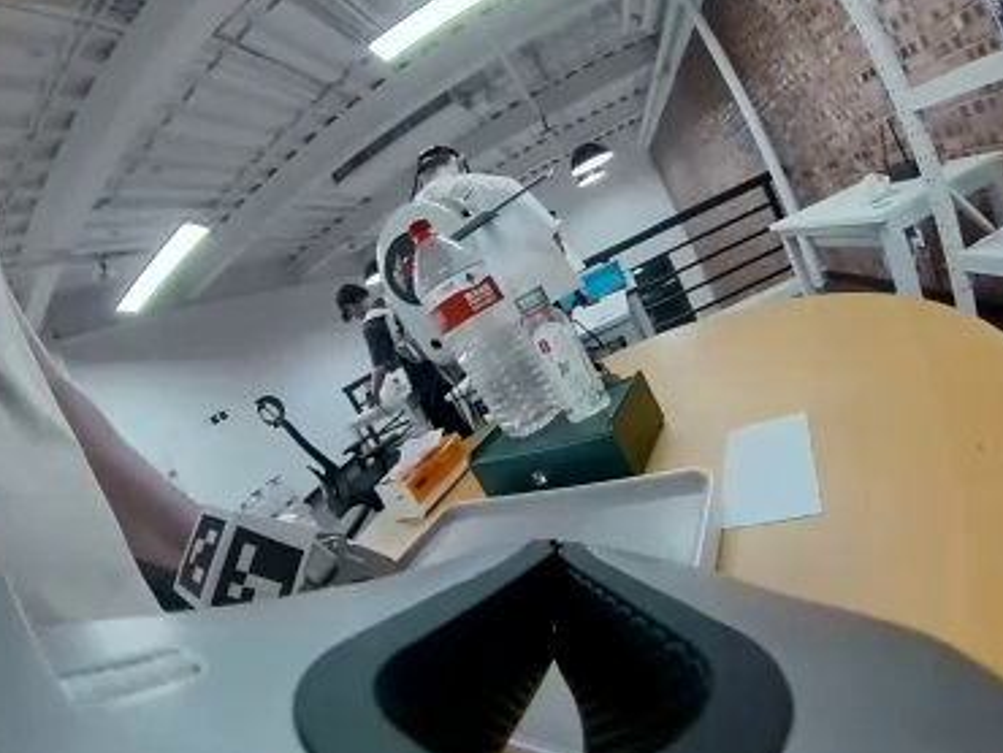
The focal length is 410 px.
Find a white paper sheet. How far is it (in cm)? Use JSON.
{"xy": [771, 464], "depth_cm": 35.9}
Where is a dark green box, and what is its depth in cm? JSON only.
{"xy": [608, 445], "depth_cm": 43.9}
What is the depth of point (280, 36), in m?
1.623
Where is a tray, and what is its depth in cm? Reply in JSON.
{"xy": [657, 515], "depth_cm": 35.6}
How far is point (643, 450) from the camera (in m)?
0.467
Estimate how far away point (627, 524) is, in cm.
36.7
